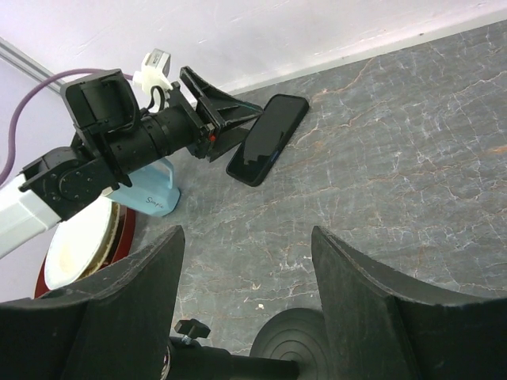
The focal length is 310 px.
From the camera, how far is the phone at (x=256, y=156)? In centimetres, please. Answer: 45.6 centimetres, roughly.
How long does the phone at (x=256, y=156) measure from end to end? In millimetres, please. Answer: My estimate is 154 millimetres.
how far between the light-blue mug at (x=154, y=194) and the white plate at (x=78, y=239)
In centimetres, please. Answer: It comes to 23.6 centimetres.
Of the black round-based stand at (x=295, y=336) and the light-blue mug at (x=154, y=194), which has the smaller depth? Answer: The black round-based stand is nearer the lens.
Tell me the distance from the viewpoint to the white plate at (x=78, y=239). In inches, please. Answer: That's 23.6 inches.
